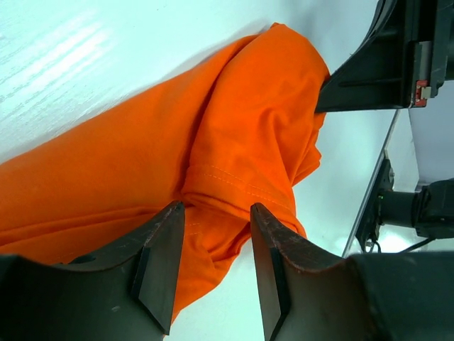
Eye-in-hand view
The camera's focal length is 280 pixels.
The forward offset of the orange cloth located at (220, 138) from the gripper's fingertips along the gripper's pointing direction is 5.5 cm.
